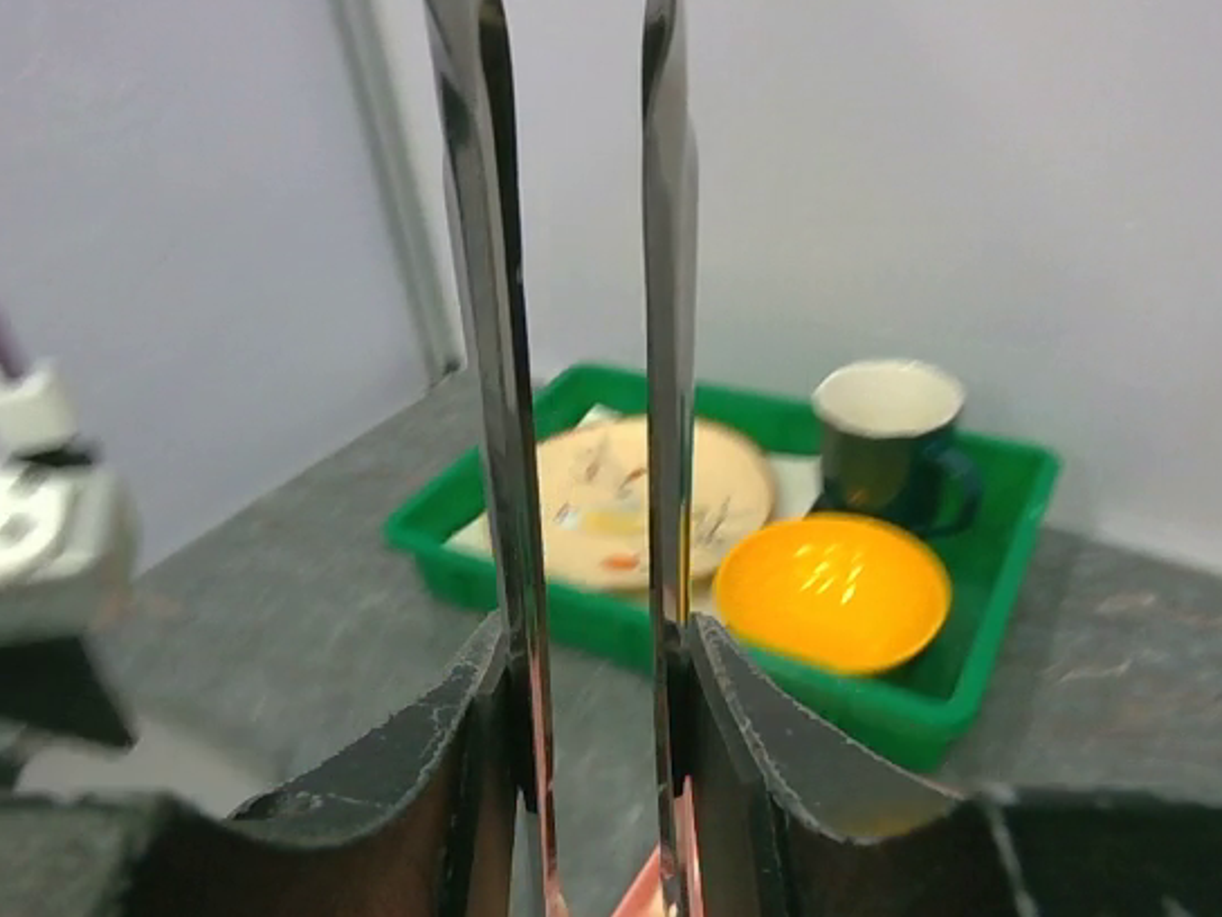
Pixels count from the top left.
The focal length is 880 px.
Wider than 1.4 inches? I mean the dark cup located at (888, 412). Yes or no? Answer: yes
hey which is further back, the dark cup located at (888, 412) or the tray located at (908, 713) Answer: dark cup
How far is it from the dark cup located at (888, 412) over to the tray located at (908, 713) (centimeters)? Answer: 21.1
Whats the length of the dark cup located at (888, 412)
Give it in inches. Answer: 4.2
